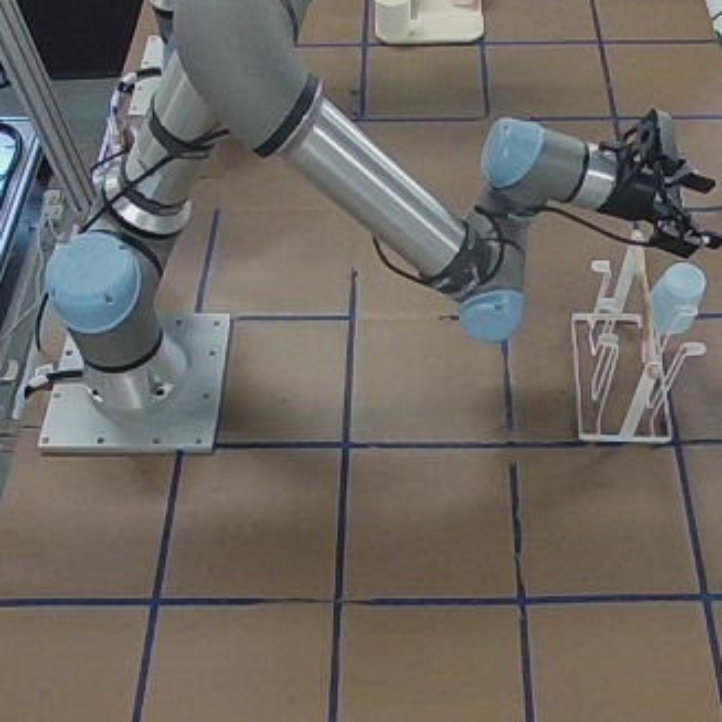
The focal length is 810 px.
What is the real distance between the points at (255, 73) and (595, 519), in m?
0.685
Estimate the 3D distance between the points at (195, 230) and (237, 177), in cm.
14.3
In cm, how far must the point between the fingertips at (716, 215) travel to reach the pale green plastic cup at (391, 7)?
90.8
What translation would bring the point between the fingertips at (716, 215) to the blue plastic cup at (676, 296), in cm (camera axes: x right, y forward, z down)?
-3.3, 6.0, 9.3
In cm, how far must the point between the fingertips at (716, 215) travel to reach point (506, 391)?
37.0
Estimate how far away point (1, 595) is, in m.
1.067
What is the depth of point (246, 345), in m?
1.272
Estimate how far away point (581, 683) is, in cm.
100.5
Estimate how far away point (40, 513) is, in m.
1.127
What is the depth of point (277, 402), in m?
1.221
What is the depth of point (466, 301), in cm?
95.4
